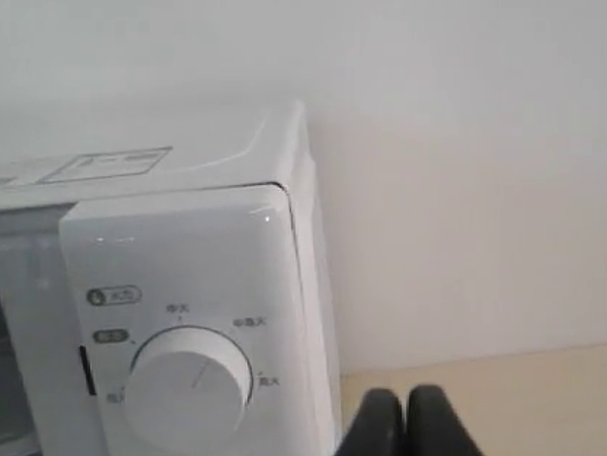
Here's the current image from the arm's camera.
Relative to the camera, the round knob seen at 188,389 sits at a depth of 10 inches.
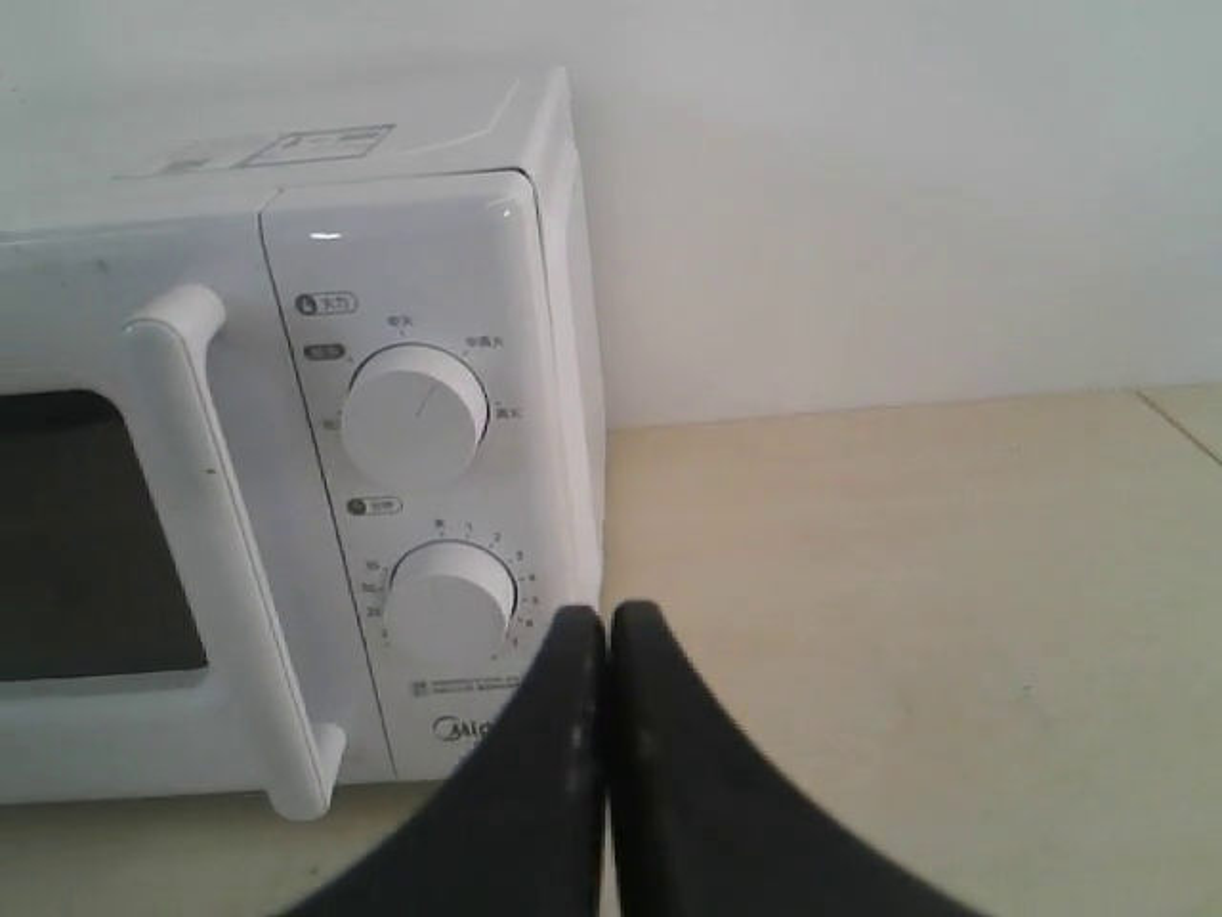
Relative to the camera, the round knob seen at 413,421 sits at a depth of 11 inches.
